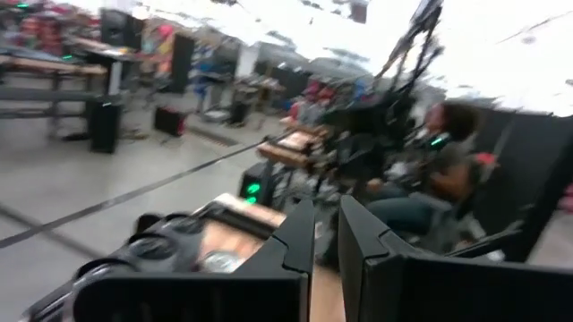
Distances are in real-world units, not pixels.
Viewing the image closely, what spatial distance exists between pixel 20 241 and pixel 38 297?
0.544 metres

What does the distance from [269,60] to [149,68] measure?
2.178m

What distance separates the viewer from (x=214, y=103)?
5.804m

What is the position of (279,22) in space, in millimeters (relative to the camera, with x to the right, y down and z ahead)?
(-155, -2570, 5275)

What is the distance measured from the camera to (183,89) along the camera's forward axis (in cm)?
557.2

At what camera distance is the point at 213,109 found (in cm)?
586.0

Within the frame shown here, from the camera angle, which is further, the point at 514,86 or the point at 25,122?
the point at 514,86

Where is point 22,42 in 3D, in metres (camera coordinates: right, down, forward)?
(-2.734, -1.246, 2.960)

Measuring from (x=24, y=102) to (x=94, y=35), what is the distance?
1388 millimetres

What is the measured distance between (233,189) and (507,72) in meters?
4.437

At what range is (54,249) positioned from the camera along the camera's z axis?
67.18 inches

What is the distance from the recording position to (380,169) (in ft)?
1.331

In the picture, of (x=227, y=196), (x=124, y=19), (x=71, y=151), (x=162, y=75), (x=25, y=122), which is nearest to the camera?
(x=227, y=196)

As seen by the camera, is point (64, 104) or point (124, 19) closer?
point (64, 104)

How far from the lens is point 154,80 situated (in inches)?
209.62

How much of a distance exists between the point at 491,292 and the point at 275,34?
229.51 inches

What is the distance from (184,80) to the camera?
18.078ft

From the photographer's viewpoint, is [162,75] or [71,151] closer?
[71,151]

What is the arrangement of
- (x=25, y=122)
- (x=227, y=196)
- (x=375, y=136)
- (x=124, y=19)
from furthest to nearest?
(x=124, y=19), (x=25, y=122), (x=227, y=196), (x=375, y=136)

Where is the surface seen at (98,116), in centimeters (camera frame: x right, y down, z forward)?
(-215.6, -53.1, 327.2)

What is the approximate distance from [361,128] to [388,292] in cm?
40.0

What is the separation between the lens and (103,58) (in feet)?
11.868

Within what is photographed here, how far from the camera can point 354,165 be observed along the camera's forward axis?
37.9 centimetres
